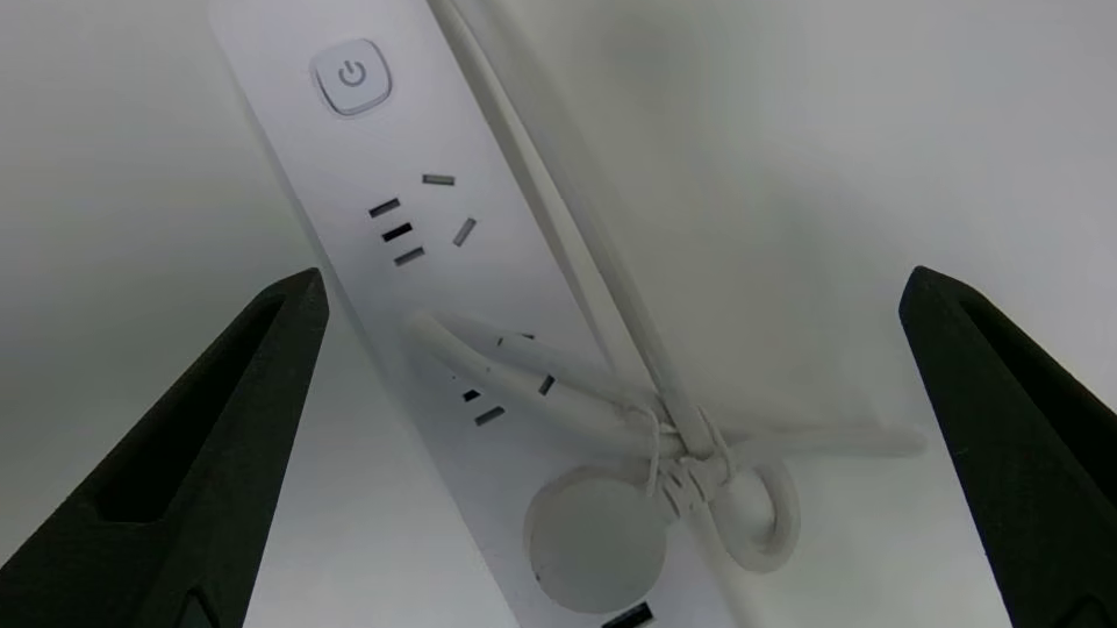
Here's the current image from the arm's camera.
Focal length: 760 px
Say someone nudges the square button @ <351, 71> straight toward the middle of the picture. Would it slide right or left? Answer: Right
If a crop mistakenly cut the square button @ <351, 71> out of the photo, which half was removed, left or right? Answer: Left
